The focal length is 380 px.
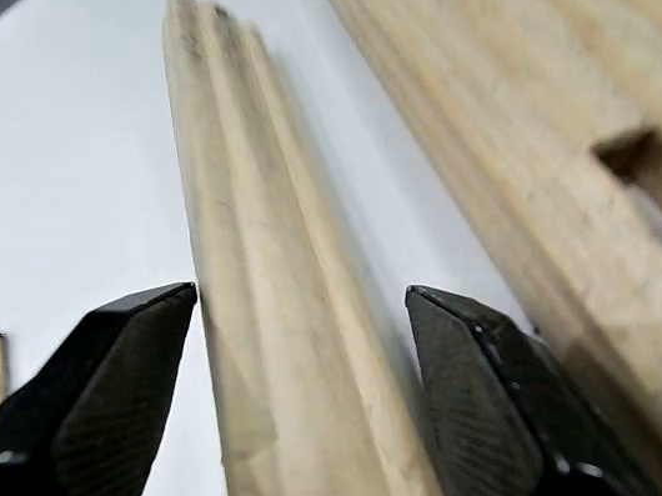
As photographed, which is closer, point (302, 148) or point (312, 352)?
point (312, 352)

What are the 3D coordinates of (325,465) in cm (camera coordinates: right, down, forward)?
(-0.1, 4.3, 7.1)

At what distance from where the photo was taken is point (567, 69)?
0.10 m

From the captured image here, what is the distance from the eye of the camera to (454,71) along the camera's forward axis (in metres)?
0.11

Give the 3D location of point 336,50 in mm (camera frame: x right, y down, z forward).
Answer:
(2, -82, 166)

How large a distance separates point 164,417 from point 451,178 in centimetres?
10.1

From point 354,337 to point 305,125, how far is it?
95 millimetres

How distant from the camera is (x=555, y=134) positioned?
90 millimetres

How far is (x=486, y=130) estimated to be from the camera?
0.10 meters

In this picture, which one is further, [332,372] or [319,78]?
[319,78]

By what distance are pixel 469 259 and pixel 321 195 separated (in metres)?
0.05

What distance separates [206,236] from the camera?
99 millimetres

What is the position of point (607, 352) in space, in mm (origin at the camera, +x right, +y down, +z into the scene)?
(50, 19, 70)

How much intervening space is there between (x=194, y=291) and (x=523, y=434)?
0.256ft

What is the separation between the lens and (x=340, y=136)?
0.478 ft

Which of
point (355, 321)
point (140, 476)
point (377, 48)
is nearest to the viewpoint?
point (140, 476)

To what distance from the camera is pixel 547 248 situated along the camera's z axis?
0.08 metres

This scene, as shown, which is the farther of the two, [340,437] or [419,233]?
[419,233]

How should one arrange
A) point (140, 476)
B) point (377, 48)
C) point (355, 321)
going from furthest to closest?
point (377, 48)
point (355, 321)
point (140, 476)

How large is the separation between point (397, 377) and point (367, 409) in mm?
16

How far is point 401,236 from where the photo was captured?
0.12 metres

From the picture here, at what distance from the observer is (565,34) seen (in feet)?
0.37

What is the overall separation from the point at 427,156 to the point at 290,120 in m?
0.05
